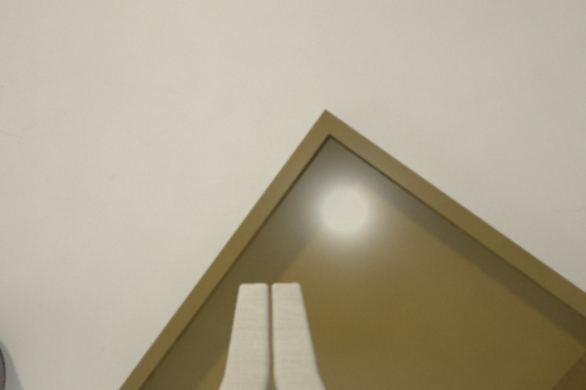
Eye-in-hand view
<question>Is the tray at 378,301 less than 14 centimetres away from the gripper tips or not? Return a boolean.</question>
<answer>true</answer>
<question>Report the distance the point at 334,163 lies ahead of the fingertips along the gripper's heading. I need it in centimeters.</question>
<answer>Approx. 6.6 centimetres.</answer>
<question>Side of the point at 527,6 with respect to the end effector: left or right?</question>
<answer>Right, as far as I can tell.</answer>
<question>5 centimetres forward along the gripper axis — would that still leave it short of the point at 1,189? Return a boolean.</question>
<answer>true</answer>
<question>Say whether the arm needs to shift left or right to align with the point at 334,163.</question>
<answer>I'd say right.</answer>
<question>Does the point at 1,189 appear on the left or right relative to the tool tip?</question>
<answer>For the point at 1,189, it's left.</answer>
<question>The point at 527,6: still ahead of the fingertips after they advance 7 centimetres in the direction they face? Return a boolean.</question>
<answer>true</answer>
